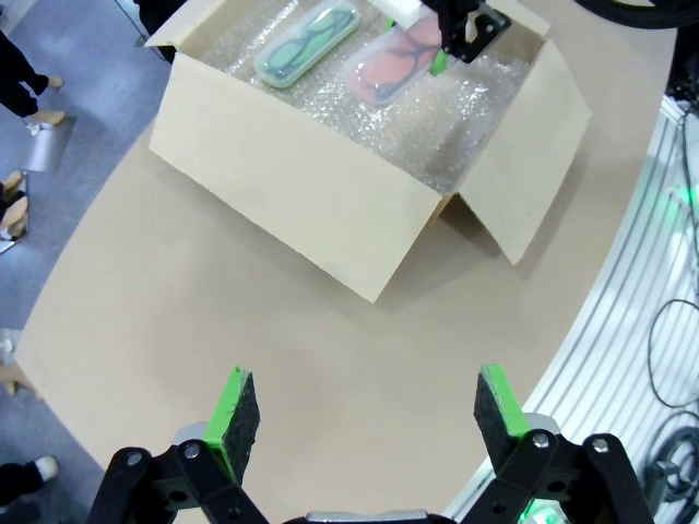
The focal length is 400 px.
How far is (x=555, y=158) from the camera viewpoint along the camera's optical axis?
0.391m

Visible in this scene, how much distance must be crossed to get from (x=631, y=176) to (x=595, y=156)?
6.5cm

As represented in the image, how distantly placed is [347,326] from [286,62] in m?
0.328

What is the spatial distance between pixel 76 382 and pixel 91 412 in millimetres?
44

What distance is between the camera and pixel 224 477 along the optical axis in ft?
0.271

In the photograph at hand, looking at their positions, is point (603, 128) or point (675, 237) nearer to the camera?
point (603, 128)

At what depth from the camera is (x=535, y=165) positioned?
375 millimetres

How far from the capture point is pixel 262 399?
1.375ft

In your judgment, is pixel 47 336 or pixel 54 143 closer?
pixel 47 336

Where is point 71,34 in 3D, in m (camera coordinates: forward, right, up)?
(1.667, -1.691, 1.424)

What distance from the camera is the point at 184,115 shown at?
16.04 inches

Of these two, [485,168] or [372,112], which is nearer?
[485,168]

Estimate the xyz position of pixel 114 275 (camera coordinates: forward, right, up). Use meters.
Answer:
(0.447, -0.302, -0.010)

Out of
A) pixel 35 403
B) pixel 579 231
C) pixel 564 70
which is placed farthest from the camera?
pixel 35 403

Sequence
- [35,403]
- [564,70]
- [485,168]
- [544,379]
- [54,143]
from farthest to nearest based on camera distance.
[54,143] > [35,403] > [544,379] > [564,70] > [485,168]

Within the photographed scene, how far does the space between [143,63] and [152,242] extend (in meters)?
1.642

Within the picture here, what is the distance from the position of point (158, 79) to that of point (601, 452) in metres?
1.950

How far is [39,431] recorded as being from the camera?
1.278 metres

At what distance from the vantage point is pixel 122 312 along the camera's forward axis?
440 millimetres

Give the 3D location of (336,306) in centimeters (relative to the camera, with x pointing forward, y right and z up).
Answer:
(43.2, -1.4, -4.2)

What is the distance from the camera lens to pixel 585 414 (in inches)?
20.84

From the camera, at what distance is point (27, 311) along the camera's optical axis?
4.547 feet

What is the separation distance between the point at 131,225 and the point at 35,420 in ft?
5.234
